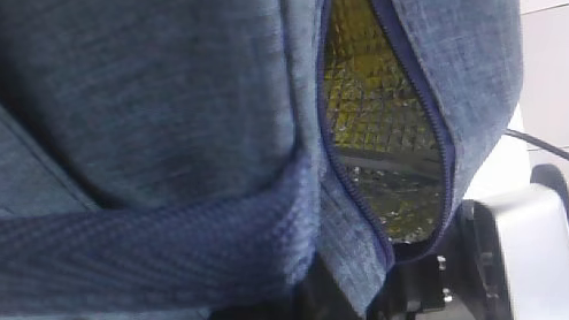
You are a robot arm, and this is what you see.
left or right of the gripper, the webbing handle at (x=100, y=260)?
Left, I think.
